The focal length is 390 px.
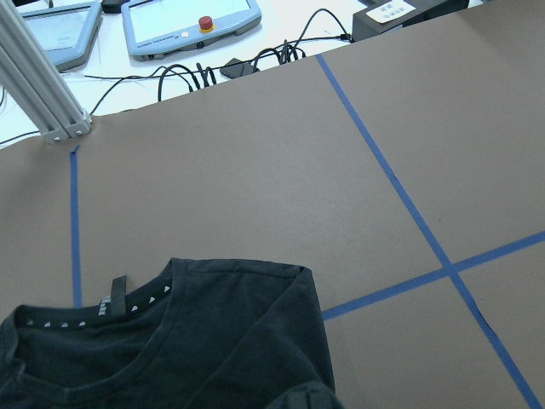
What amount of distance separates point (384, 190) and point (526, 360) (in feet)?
0.732

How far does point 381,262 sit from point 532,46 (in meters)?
0.442

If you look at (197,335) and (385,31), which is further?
(385,31)

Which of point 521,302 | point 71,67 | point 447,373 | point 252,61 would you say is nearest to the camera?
point 447,373

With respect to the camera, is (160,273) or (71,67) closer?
(160,273)

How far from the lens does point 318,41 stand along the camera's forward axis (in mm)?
843

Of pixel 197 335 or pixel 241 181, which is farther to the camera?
pixel 241 181

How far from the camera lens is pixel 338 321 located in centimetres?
40.1

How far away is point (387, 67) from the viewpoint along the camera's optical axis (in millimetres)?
606

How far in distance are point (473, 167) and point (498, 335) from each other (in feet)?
0.675

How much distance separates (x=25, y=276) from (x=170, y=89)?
469mm

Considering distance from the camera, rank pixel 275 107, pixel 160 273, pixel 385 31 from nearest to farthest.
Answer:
pixel 160 273 → pixel 275 107 → pixel 385 31

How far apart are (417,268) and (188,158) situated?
0.328m

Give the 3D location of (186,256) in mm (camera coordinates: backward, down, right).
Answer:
(-462, 63, -102)

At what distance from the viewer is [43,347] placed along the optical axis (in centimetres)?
41.5

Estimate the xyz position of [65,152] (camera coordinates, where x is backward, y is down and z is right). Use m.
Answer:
(-0.574, -0.073, -0.303)

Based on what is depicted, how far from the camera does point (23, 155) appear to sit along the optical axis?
582 mm

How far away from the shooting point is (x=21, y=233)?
1.656ft

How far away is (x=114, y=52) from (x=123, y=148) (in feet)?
1.464

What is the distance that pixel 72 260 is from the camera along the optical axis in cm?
47.4

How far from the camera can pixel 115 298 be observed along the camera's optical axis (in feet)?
1.428

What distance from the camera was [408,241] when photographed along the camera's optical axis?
1.443 ft

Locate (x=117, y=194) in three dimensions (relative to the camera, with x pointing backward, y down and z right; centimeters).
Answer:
(-52.3, -1.1, -20.8)
